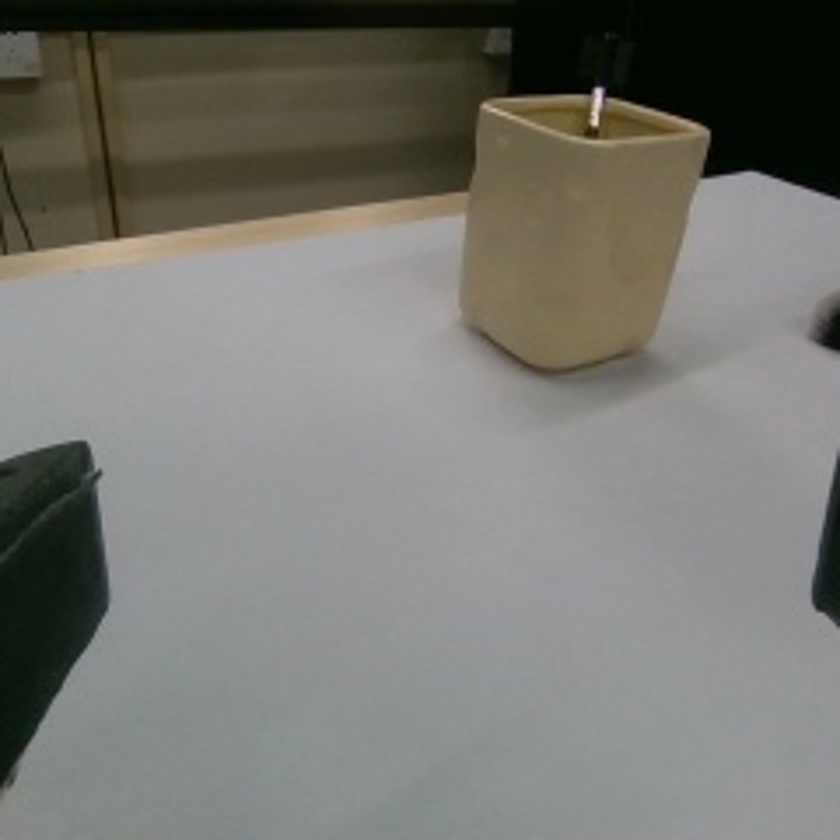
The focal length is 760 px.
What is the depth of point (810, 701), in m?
0.212
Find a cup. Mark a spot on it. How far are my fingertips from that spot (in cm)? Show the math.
Where the fingertips would meet: at (447, 471), depth: about 11.4 cm
Cup: at (582, 225), depth: about 31.2 cm
Ahead = object depth - fingertip depth = 31.2 - 11.4 = 19.8 cm
Right of the fingertips: about 7.3 cm
Down from the fingertips: about -8.8 cm
Straight-line distance = sqrt(ahead^2 + right^2 + down^2) = sqrt(19.8^2 + 7.3^2 + (-8.8)^2) = 22.9 cm
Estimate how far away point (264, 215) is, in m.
1.688
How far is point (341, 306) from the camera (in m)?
0.408
